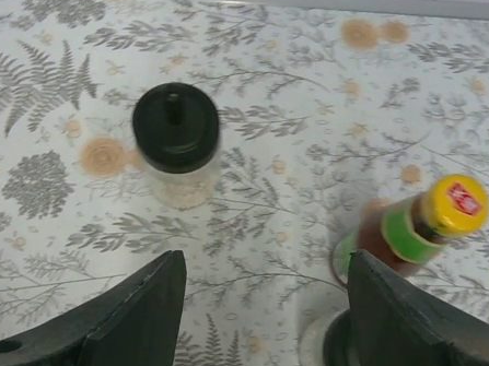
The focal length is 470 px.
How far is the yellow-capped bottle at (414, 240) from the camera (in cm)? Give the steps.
Actual span ≈ 4.1 cm
Edge pixels: (395, 203), (425, 262)
Span in the image = √((425 - 395)² + (262 - 203)²) = 66 px
Distance = focal length · actual span / span in the image = 470 · 4.1 / 66 = 29.2 cm
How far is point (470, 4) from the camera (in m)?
0.54
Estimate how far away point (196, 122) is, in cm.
33.0
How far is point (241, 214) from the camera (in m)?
0.43
